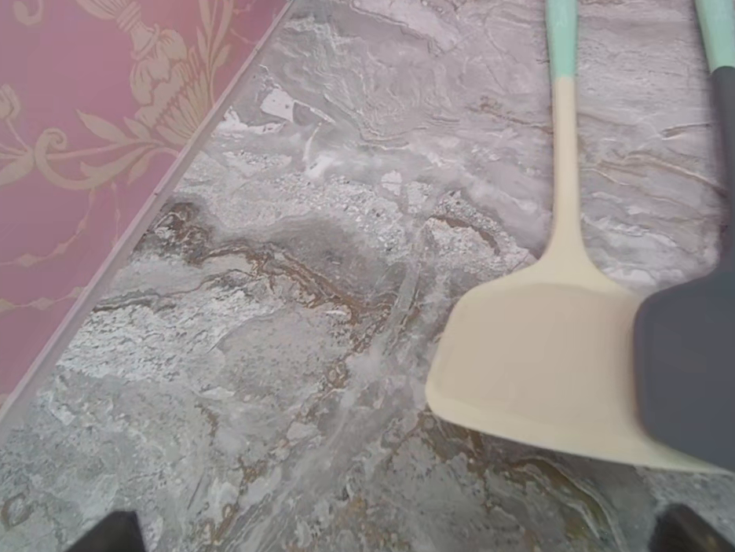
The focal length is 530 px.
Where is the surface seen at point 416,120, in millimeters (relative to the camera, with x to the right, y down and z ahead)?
(29, -85, 299)

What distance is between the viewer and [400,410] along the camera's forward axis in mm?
207

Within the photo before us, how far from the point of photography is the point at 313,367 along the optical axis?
226 millimetres

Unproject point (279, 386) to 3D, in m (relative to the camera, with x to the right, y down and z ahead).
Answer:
(-0.036, 0.042, 0.226)

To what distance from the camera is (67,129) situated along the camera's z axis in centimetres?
32.8

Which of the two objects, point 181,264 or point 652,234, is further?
point 181,264

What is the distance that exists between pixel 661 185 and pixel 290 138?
202 mm

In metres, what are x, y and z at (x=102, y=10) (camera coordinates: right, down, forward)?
(-0.168, -0.160, 0.337)

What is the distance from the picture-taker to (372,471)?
19.7 cm

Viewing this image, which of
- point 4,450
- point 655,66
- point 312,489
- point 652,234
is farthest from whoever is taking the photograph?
point 655,66

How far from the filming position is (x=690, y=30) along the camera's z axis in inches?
11.25

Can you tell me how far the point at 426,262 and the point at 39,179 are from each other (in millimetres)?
236

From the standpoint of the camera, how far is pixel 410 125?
297mm

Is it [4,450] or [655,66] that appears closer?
[4,450]

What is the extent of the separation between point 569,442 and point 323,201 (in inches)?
7.05

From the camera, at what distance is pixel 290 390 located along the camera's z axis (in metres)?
0.224

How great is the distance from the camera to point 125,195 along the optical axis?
375mm

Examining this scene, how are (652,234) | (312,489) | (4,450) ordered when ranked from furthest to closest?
(4,450) → (652,234) → (312,489)

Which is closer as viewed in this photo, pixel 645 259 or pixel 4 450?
pixel 645 259

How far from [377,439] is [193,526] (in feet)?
0.237

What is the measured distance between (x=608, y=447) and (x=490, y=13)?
293 millimetres

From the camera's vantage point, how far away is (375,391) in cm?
21.3

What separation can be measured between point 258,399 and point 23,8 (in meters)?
0.246
